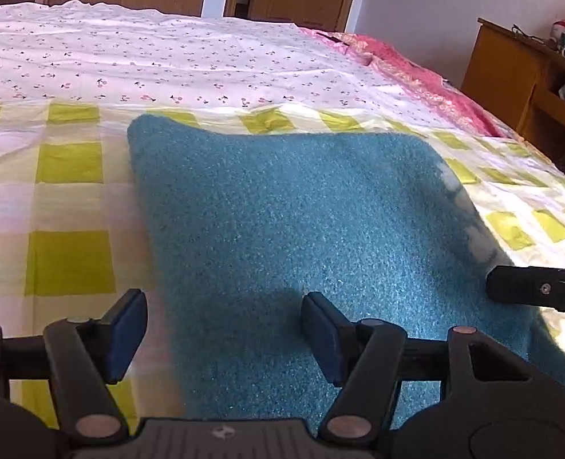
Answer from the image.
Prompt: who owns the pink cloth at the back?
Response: Can't tell from the photo who owns it.

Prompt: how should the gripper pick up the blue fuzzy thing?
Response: Pinch a fold or edge gently and lift slowly, since it looks soft and could unfold or snag.

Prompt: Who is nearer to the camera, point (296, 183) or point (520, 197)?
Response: point (296, 183)

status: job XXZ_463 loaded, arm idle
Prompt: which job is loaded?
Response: Job XXZ_463.

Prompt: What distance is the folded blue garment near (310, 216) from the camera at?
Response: about 21.5 cm

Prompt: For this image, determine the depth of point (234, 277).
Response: about 18.1 cm

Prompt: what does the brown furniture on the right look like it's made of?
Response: Wood, by the look of it.

